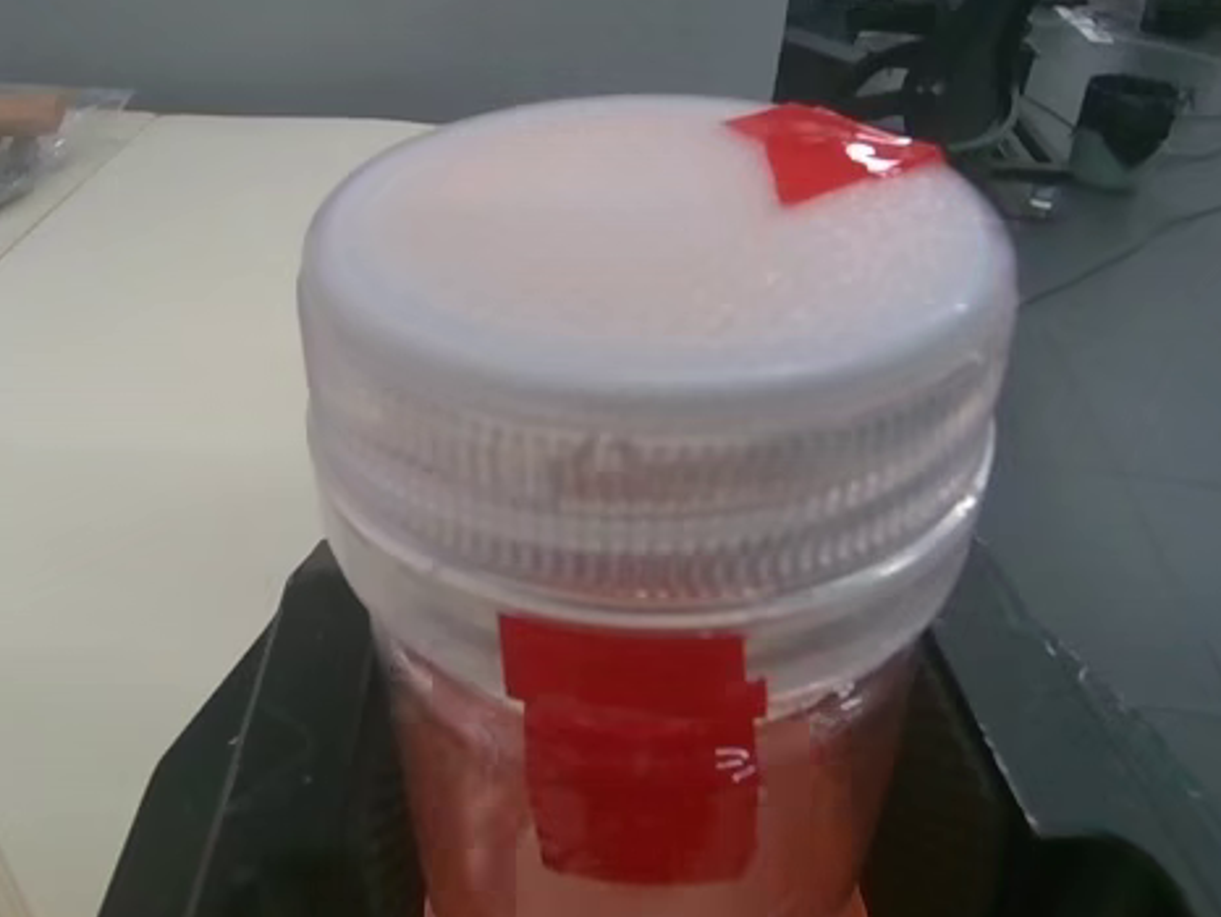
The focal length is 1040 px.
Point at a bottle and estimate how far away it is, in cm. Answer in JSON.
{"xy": [624, 645], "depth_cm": 5.4}
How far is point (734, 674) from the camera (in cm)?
5.4
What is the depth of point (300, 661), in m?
0.065
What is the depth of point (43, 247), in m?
0.482
